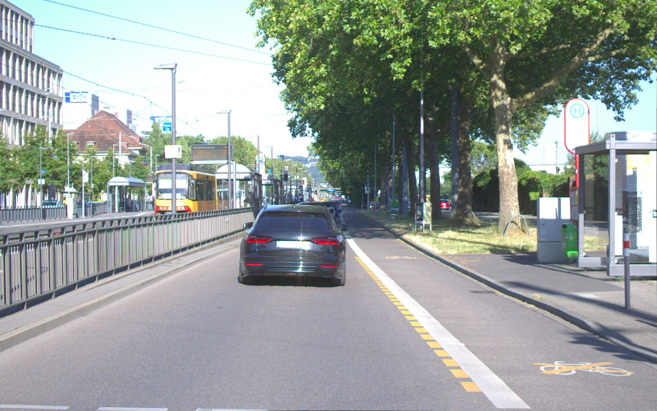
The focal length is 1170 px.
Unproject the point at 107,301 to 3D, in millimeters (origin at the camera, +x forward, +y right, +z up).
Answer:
(15657, -2925, -1326)

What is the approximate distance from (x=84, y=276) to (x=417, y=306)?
487 cm

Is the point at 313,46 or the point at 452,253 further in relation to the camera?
the point at 313,46

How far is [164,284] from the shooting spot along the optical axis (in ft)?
65.7

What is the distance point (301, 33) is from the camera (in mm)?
44116

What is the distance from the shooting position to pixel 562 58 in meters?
43.6

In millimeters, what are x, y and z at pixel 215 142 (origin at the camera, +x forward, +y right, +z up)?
(46112, -4363, 2289)

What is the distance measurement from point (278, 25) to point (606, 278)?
25854mm

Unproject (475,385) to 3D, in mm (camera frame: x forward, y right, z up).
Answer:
(9734, 1241, -1519)

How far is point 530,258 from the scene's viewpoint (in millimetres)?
27568

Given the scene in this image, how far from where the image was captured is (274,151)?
64.2m

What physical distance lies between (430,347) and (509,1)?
1982 cm

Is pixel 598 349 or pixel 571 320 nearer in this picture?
pixel 598 349

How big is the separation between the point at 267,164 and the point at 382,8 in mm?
31312

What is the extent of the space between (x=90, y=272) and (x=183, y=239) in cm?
995

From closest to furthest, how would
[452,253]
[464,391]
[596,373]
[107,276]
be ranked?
[464,391] → [596,373] → [107,276] → [452,253]

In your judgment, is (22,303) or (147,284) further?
(147,284)

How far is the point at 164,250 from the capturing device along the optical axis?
24531 millimetres

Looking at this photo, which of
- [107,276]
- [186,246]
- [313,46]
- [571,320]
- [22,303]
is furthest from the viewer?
[313,46]

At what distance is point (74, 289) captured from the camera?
16.9 metres

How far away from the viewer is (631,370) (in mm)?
10905

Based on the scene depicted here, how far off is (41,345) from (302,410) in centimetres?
424

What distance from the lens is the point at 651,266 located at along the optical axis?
20.4 m
